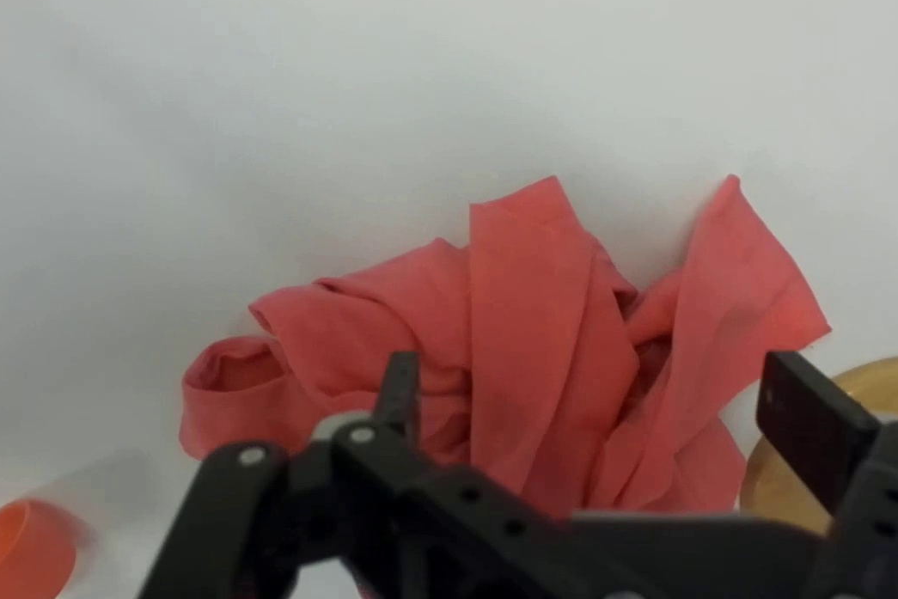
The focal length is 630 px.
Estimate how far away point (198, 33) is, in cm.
25.7
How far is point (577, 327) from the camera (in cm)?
26.2
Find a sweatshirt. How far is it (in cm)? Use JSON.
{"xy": [528, 308], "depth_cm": 25.9}
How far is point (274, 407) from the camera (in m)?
0.29
